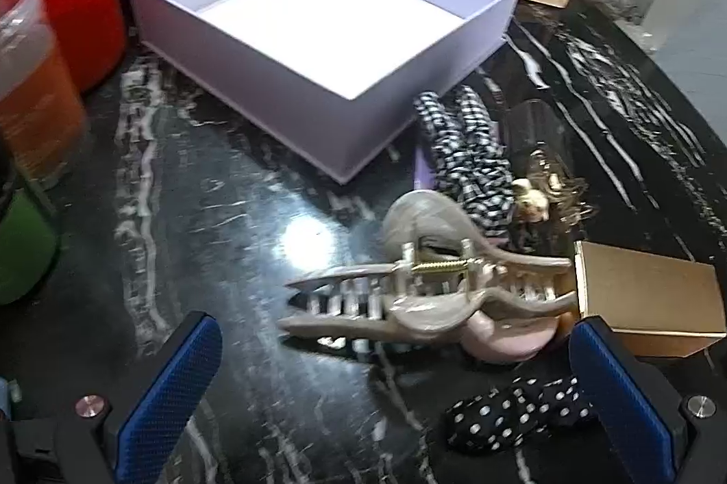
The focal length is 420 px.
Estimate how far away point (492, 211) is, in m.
0.192
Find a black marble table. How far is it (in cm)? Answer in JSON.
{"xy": [257, 450], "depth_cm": 14.4}
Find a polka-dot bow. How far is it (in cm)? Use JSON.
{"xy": [517, 413], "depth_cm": 15.0}
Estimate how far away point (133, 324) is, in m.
0.164
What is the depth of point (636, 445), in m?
0.065
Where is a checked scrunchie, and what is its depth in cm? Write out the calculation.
Pixel: (469, 156)
Edge pixels: (432, 175), (507, 156)
Size in the image = √((507 - 432)² + (175 - 156)²) = 77 px
Physical size ≈ 3.9 cm
Distance from the camera = focal length · physical size / size in the image = 420 · 3.9 / 77 = 21.3 cm
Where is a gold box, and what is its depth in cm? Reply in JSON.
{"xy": [651, 300], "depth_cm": 17.0}
